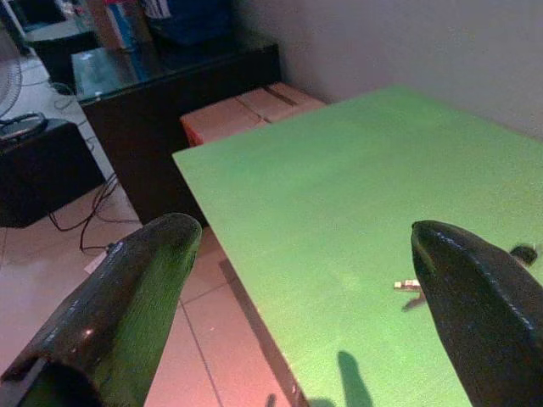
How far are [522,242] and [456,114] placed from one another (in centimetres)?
27.2

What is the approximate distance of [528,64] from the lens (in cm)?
43.4

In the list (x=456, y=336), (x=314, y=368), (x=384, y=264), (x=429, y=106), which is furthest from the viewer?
(x=429, y=106)

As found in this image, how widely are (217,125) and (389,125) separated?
1.335ft

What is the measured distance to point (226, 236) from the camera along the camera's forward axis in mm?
381

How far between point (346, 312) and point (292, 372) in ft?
0.227

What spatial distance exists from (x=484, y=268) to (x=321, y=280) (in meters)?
0.264

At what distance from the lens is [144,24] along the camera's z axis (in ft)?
3.268

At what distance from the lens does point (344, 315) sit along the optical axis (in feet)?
0.977

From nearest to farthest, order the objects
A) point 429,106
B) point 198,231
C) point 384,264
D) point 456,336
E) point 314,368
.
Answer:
point 456,336 < point 198,231 < point 314,368 < point 384,264 < point 429,106

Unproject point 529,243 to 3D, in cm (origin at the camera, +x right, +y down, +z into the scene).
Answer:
(24.7, 4.0, 33.2)

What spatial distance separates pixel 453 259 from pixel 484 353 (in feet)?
0.067

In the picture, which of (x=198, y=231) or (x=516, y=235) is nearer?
(x=198, y=231)

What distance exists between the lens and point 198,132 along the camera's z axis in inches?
30.63

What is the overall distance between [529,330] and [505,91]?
1.722 ft

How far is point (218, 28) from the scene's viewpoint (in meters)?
0.980

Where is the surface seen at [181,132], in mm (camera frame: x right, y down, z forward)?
(-240, -180, 881)

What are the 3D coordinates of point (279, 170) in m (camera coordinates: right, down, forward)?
(0.006, -0.045, 0.468)

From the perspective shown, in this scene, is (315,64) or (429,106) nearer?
(429,106)

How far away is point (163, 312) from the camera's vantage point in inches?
3.18

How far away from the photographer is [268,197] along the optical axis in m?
0.425

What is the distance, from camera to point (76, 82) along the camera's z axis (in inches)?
33.20

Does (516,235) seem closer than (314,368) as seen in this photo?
No
